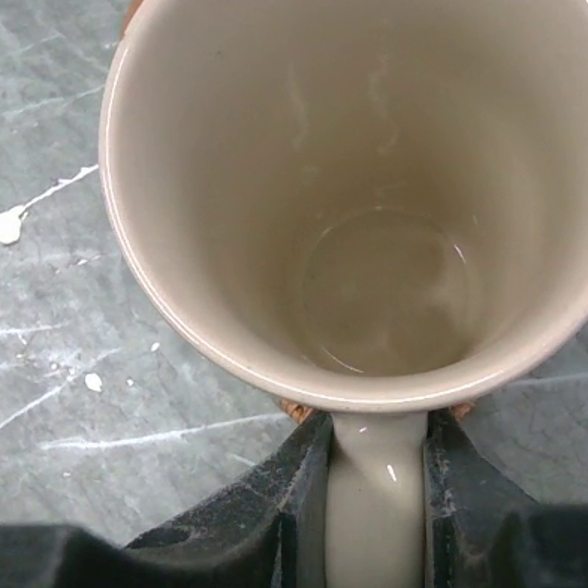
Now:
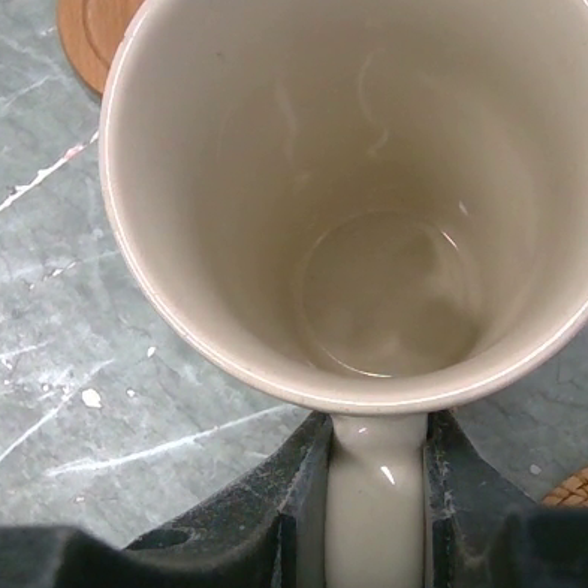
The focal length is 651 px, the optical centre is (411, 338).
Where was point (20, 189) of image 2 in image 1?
[62, 181]
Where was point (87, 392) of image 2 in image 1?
[90, 376]
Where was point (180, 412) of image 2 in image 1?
[172, 407]
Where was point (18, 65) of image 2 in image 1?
[80, 71]
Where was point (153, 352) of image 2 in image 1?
[157, 347]
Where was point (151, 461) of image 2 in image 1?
[139, 449]
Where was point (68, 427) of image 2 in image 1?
[67, 405]
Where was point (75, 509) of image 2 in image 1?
[60, 483]
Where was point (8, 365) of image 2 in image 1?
[23, 341]
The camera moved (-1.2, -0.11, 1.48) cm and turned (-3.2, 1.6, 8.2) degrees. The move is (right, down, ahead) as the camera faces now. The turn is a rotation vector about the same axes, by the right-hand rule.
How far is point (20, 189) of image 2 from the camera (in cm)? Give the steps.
Same point in image 1: (62, 181)
Lens distortion: small
Without the rotation = (62, 181) rotated by (3.2, -1.6, -8.2) degrees = (11, 194)
Parallax in x = 11 − 20 = -9 px, too small to triangulate
Depth ≈ 25.7 cm
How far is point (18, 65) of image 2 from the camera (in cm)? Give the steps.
Same point in image 1: (80, 71)
Lens distortion: small
Without the rotation = (80, 71) rotated by (3.2, -1.6, -8.2) degrees = (10, 77)
Parallax in y = 77 − 65 = 12 px
Pixels from centre = 77 − 338 = -261 px
Depth = (focal length × move down − pixels from centre × move ahead) ÷ parallax = (651 × (-0.11) − (-261) × 1.48) ÷ 12 = (-71.61 − (-386.28)) ÷ 12 = 314.67 ÷ 12 = 26.2 cm
